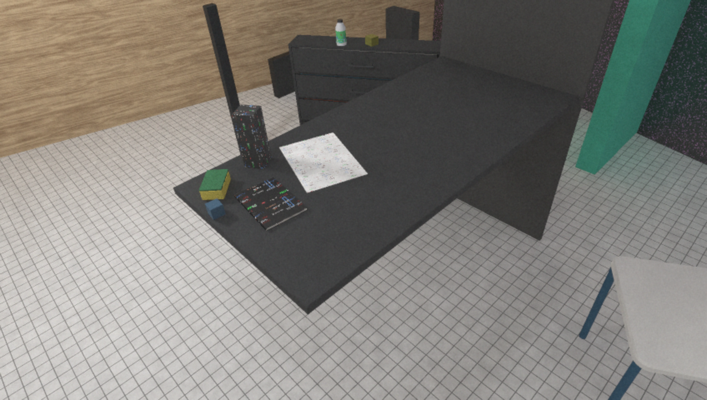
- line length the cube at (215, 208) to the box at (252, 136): 0.3 meters.
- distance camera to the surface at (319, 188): 1.4 meters.
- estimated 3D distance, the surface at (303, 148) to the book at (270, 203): 0.3 meters.
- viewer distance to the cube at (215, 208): 1.3 meters.
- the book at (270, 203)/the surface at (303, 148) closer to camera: The book at (270, 203).
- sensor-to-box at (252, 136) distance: 1.4 meters.
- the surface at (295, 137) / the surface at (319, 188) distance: 0.3 meters.
